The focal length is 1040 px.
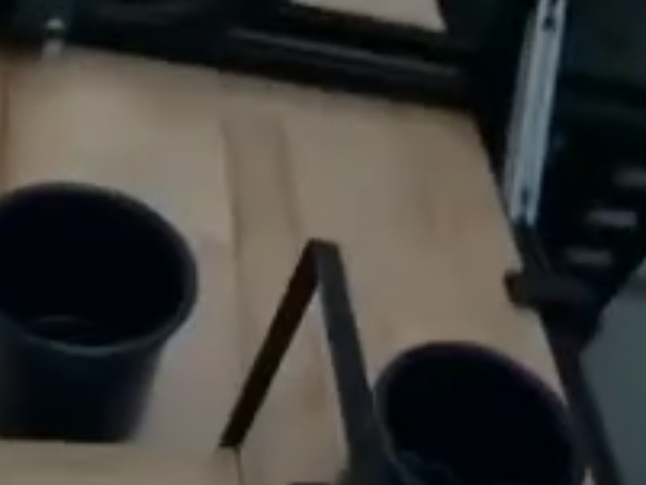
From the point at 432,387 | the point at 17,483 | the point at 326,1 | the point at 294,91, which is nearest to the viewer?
the point at 17,483

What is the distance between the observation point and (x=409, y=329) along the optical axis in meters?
0.639

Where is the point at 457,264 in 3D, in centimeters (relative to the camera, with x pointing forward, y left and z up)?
(70.0, -9.0, -1.6)

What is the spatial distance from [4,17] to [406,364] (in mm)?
386

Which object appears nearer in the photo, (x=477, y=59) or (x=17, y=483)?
(x=17, y=483)

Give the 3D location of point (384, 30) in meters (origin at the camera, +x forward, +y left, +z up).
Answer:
(0.834, -0.047, 0.163)

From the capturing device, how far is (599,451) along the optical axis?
0.626 meters

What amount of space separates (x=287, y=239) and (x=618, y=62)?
41.4 centimetres

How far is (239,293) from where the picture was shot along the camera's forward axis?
617mm

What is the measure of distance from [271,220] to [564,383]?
0.212 m

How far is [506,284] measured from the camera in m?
0.701

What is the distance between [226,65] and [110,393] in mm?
369

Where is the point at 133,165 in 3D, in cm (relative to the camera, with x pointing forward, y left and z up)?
(66.8, 12.0, 4.7)

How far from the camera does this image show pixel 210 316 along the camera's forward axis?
0.597 meters

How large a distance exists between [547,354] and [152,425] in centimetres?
26.8

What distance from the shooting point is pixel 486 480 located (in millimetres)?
526

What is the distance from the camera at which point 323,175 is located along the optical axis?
2.373 feet

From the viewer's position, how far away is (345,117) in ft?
2.555

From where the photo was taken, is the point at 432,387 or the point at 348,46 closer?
the point at 432,387

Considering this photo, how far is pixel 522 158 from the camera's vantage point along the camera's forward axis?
76.2 cm

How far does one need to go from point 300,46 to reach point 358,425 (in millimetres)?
512

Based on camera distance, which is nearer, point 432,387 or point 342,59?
point 432,387

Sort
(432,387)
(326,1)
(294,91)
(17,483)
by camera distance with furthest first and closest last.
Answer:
1. (326,1)
2. (294,91)
3. (432,387)
4. (17,483)
